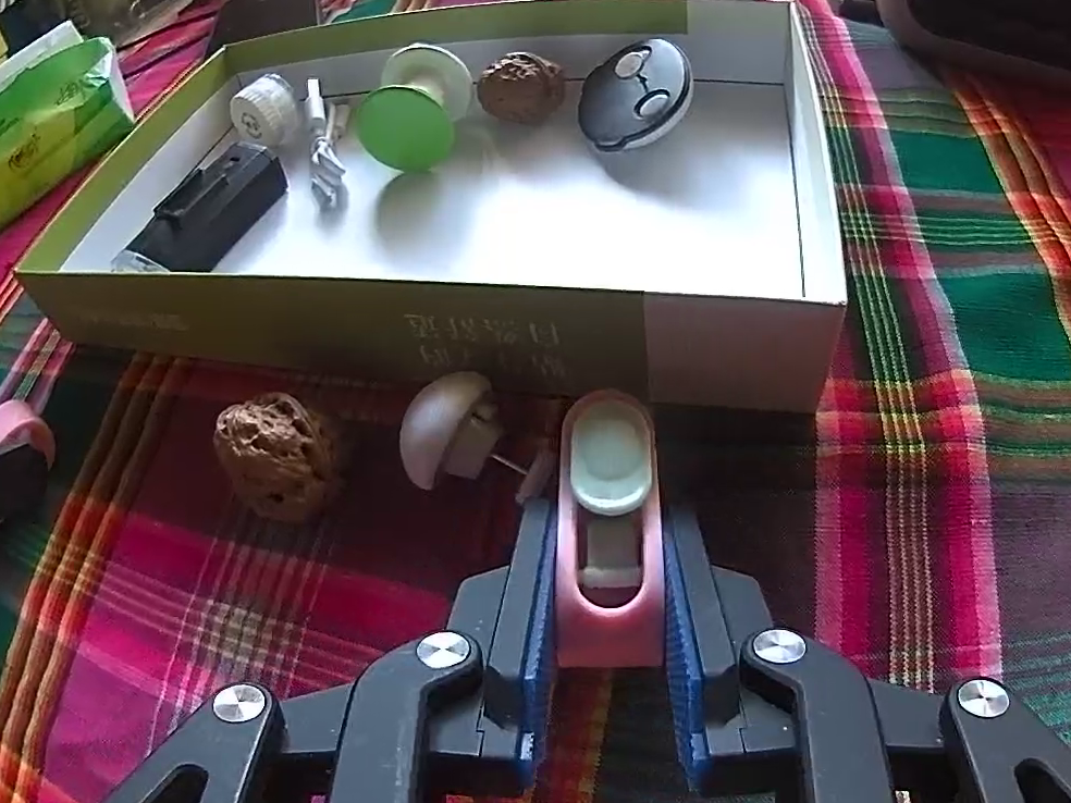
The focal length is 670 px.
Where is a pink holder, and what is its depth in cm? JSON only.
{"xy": [595, 635], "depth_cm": 9.7}
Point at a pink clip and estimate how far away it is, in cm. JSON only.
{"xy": [607, 473], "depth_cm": 11.2}
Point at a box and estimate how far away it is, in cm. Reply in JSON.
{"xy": [680, 267], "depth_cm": 17.3}
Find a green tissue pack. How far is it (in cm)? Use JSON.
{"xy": [51, 120], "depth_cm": 24.1}
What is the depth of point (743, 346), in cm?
12.8
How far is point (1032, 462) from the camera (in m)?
0.127
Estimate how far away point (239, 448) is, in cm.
11.8
